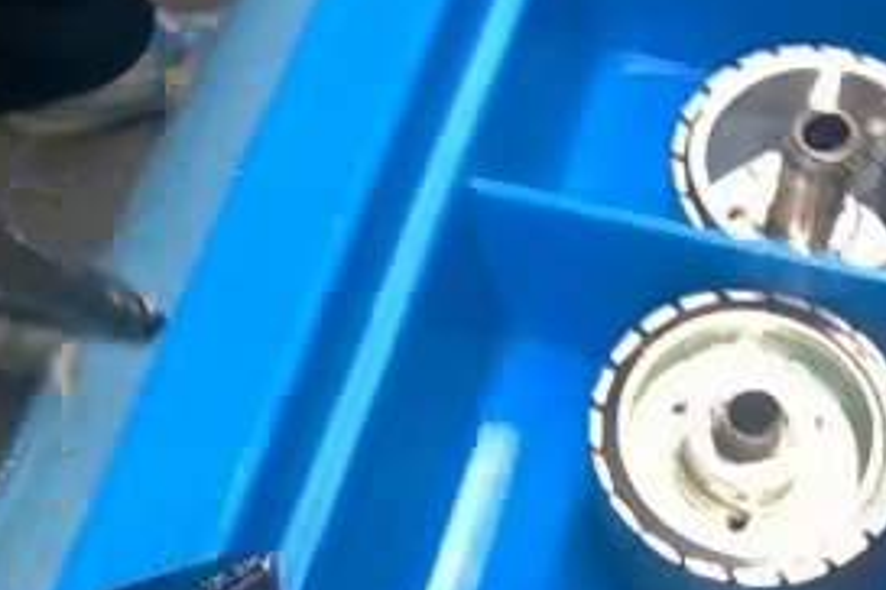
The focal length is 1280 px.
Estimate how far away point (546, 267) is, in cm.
16.4
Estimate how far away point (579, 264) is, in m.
0.163
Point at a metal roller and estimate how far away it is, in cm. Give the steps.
Pixel: (751, 429)
Edge pixels: (627, 562), (859, 331)
Apparent span = √((859 − 627)² + (562 − 331)²) = 327 px
True span ≈ 3.9 cm
Distance = focal length × true span / apparent span = 1280 × 3.9 / 327 = 15.3 cm
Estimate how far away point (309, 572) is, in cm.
13.2
